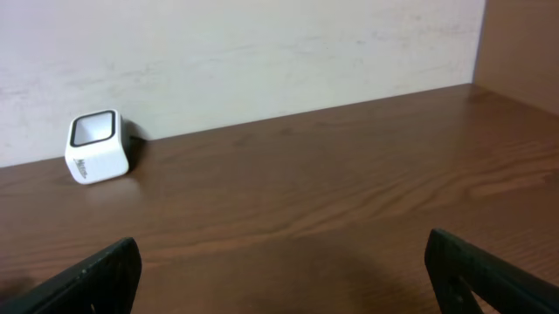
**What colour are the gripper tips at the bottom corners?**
Black

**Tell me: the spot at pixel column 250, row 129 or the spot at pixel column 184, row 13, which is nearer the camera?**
The spot at pixel column 184, row 13

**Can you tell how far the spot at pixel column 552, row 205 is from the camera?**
~30.9 centimeters

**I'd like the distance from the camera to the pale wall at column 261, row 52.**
~53.0 centimeters

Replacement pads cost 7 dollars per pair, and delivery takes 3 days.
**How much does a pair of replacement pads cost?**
7 dollars

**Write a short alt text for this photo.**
Small white object on a brown wooden surface

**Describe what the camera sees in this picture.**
A mostly bare brown wood-look surface fills most of the view, with a pale wall behind it. A small white block-like object with a grey top stands near the back on the left. Dark gripper tips poke in from the lower left and lower right corners.

